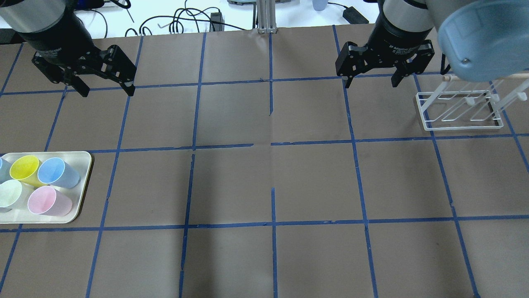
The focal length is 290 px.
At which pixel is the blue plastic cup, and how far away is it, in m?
(55, 171), 0.835 m
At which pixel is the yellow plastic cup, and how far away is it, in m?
(25, 168), 0.842 m
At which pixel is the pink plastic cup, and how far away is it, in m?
(44, 199), 0.809 m
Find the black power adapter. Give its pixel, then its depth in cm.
(352, 15), 114.7 cm
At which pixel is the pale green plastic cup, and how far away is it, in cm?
(14, 194), 79.0 cm
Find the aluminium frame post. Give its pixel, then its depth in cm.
(266, 9), 97.0 cm
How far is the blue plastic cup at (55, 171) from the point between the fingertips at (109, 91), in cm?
46.0
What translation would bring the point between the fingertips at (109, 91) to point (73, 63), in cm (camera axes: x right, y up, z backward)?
-1.2, 2.8, 8.2
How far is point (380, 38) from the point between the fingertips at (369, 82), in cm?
15.0
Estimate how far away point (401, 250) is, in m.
0.741
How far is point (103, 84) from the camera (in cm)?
101.8
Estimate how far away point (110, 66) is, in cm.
48.4
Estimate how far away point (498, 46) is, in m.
0.234
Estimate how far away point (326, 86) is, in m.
0.955
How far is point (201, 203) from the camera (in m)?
0.818
